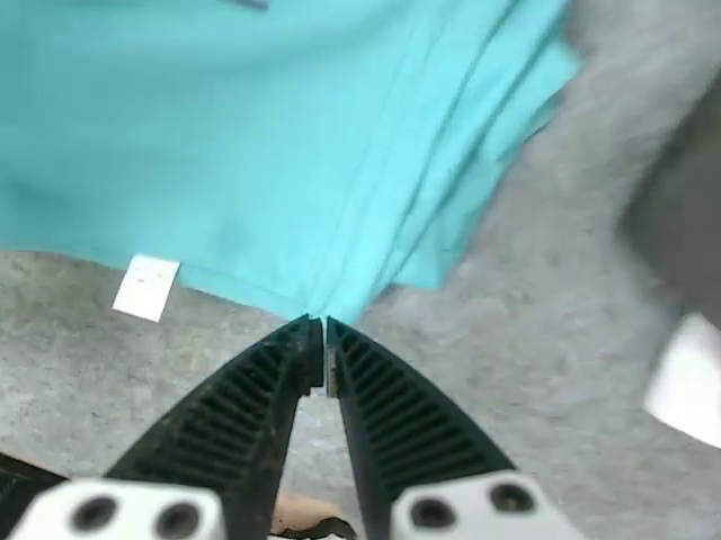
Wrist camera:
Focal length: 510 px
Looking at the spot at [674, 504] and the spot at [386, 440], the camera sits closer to the spot at [386, 440].
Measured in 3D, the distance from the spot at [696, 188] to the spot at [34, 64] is 19 cm.
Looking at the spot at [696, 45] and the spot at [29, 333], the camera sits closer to the spot at [696, 45].
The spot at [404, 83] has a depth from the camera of 15 cm.
